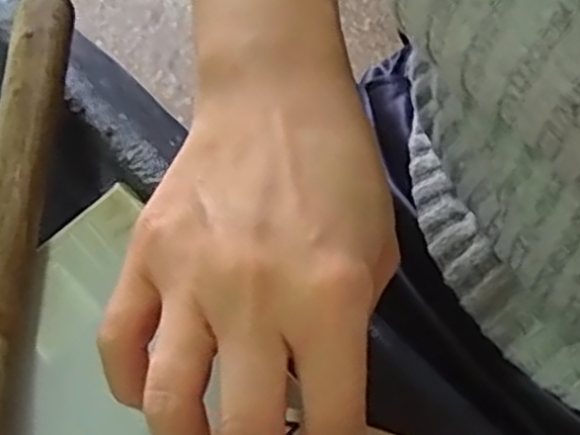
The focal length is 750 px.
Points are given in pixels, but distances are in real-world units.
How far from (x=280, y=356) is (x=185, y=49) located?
1.06 meters

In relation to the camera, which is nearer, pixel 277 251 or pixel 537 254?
pixel 277 251

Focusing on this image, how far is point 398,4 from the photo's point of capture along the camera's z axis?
22.4 cm

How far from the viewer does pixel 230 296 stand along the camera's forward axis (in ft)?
0.69

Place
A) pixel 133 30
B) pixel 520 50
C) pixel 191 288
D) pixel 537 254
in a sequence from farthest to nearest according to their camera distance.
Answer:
pixel 133 30 > pixel 537 254 > pixel 191 288 > pixel 520 50

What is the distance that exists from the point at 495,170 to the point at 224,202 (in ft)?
0.36

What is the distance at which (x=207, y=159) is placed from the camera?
23.2 cm

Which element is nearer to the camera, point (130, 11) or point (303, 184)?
point (303, 184)

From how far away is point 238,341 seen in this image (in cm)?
20.9

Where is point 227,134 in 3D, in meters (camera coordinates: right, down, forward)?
(-0.019, -0.026, 0.232)

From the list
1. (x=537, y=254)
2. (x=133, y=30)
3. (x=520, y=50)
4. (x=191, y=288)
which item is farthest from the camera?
(x=133, y=30)

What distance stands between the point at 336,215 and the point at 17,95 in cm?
14.9

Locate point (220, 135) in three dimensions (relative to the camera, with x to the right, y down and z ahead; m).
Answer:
(-0.022, -0.025, 0.233)

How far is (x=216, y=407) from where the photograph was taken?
207 millimetres

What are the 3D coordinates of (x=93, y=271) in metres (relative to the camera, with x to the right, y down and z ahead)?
(-0.071, 0.020, 0.272)

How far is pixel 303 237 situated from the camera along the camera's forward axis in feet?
0.69

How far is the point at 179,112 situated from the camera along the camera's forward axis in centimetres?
117.9

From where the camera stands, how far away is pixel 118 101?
338mm

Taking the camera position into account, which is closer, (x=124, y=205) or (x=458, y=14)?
(x=458, y=14)

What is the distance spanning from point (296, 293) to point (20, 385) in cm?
10.7

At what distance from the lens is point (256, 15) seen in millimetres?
241

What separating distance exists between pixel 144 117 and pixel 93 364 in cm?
13.3
